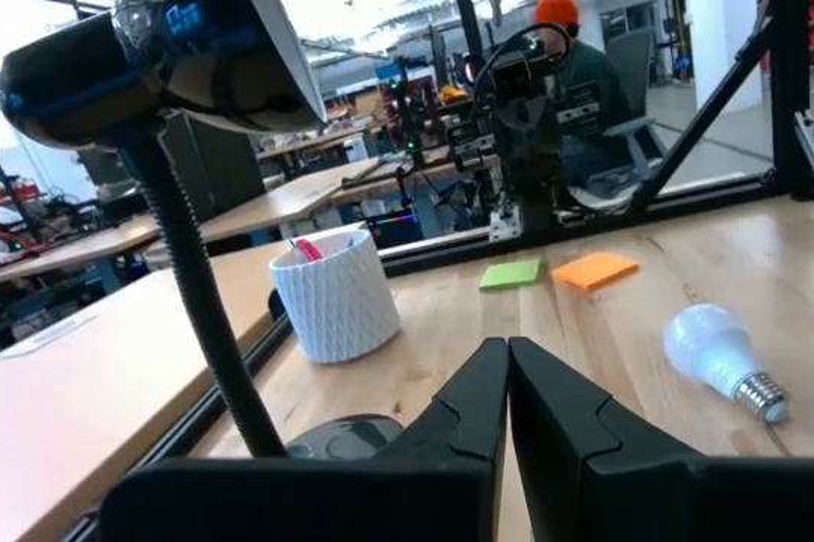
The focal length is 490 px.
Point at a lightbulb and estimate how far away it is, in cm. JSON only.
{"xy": [710, 352], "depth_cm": 33.5}
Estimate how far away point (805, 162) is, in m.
0.656
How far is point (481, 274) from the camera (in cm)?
69.9
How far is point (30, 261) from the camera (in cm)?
256.0
